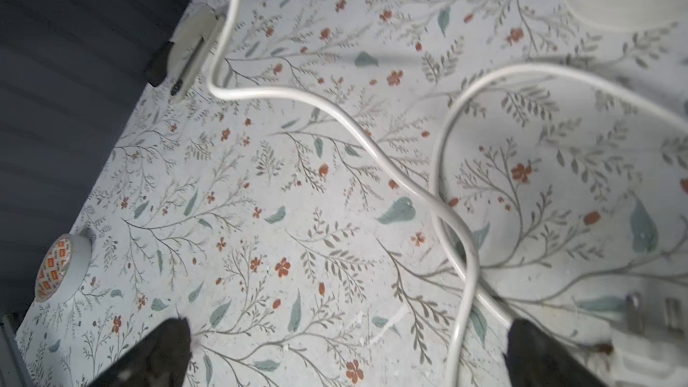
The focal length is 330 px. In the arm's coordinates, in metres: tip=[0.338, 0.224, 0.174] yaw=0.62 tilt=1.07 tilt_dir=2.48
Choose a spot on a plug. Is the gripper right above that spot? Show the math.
Plug: at (657, 362)
Going straight down, the gripper lands at: (462, 351)
Offset right in the image ≈ 0.096 m
Offset up in the image ≈ -0.006 m
Image right, in the arm's axes = (cos(yaw), sin(yaw)) = (cos(0.62), sin(0.62)) = (0.814, 0.581)
Image up, in the arm's axes = (-sin(yaw), cos(yaw)) = (-0.581, 0.814)
Move = offset right * image right + offset up * image up = 0.096 * (0.814, 0.581) + (-0.006) * (-0.581, 0.814) = (0.082, 0.051) m
New position = tip + move = (0.338, 0.224) + (0.082, 0.051) = (0.420, 0.275) m
Distance to move = sqrt(0.082^2 + 0.051^2) = 0.097 m
Lined up (within 0.02 m)? 0.097 >= 0.02, so no
